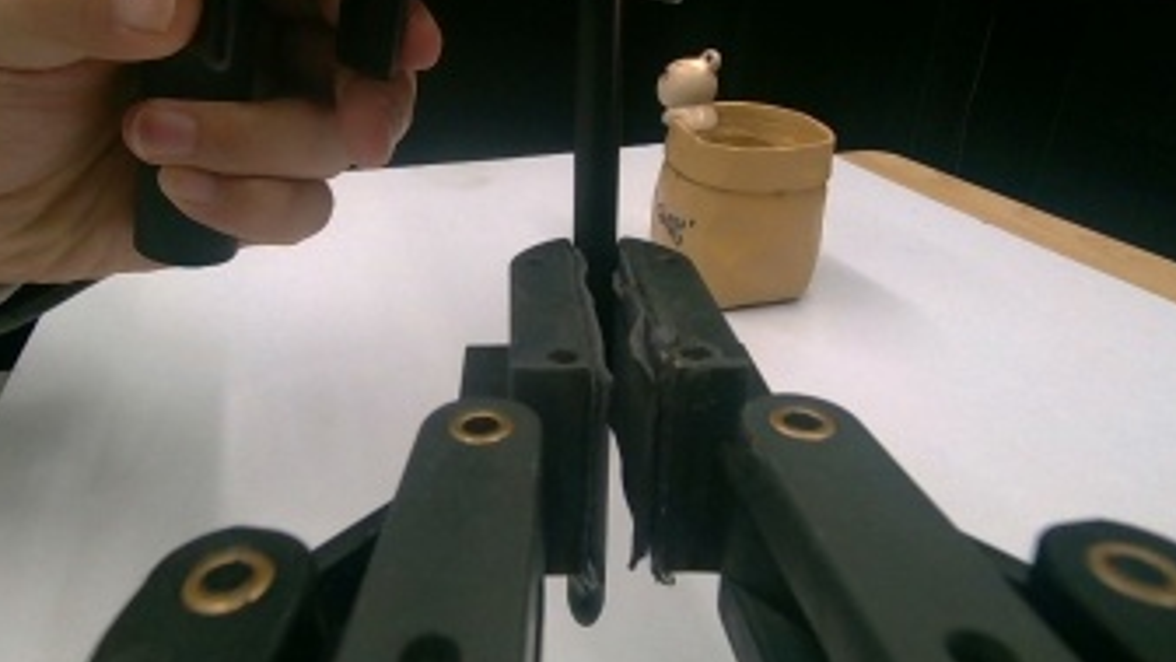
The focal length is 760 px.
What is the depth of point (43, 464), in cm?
24.4
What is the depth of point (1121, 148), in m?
1.24
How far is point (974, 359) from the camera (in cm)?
31.1
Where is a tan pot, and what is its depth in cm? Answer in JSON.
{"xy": [747, 204], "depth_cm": 32.3}
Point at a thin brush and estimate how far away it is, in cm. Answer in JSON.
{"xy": [596, 99], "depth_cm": 8.4}
